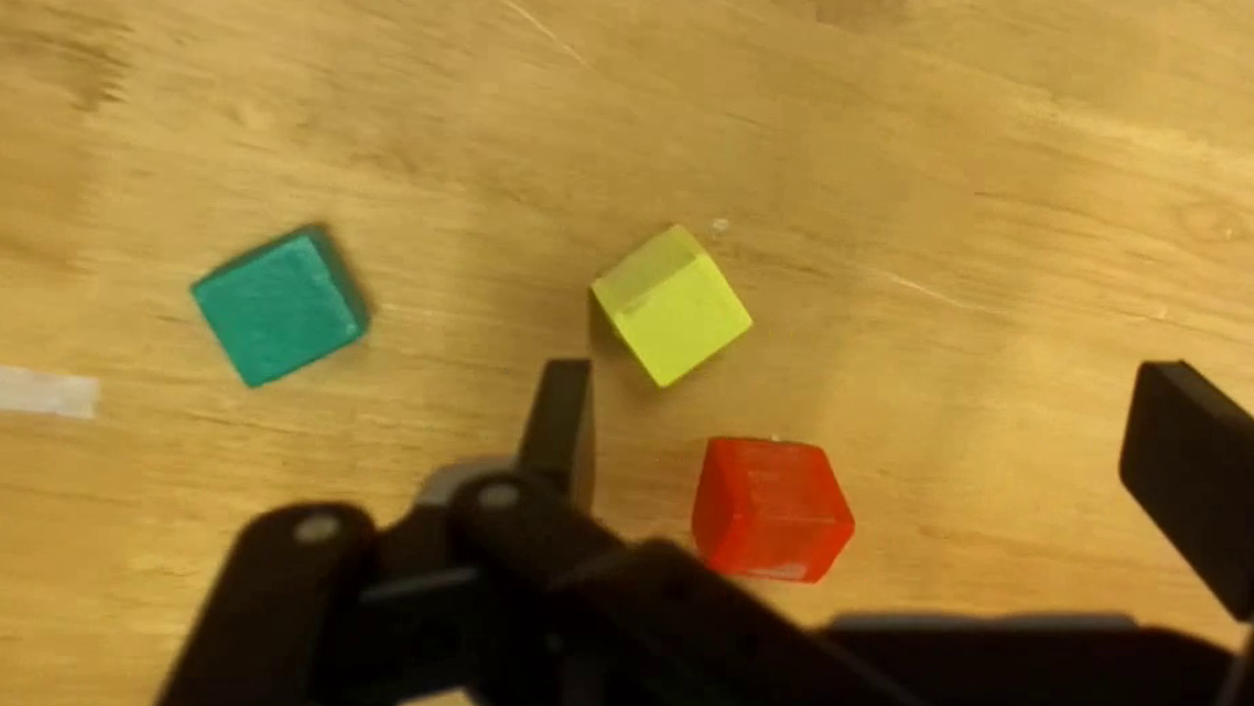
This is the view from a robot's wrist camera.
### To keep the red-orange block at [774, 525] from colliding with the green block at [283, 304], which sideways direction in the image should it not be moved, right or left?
Left.

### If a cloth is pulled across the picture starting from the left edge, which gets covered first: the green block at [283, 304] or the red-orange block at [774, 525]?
The green block.

